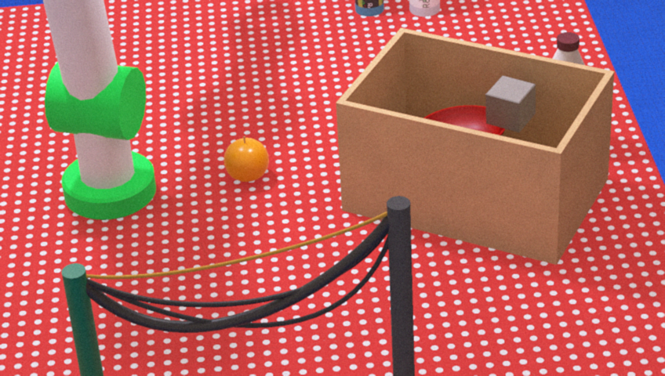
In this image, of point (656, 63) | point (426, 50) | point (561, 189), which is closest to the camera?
point (561, 189)

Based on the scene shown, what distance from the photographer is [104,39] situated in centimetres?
211.1

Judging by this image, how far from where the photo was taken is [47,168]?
92.41 inches

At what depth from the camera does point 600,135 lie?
2.172m

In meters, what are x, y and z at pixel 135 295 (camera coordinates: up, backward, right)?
(-0.115, -1.796, -0.210)

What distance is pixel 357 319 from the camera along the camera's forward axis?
6.729 ft

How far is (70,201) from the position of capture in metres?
2.247

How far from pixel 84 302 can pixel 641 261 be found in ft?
2.392

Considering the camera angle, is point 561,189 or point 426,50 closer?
point 561,189

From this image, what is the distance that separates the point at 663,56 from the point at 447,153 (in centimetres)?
195.1

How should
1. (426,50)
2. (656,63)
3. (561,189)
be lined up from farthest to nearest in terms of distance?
(656,63) > (426,50) > (561,189)

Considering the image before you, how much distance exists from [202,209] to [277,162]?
14.2 cm

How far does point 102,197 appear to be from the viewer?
7.299ft

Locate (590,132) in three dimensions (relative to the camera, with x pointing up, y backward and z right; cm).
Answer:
(7.0, -212.2, 32.4)

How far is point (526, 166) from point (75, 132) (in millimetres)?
590

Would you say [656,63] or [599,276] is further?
[656,63]

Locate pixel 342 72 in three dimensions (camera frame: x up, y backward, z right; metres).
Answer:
(0.172, -2.514, 0.015)

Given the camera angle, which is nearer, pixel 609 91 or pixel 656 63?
pixel 609 91

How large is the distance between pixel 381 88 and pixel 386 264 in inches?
9.88

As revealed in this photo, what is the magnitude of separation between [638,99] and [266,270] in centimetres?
184.1

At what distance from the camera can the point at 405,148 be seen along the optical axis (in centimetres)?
212.4

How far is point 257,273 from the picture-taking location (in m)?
2.133

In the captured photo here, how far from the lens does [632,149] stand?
7.598 ft
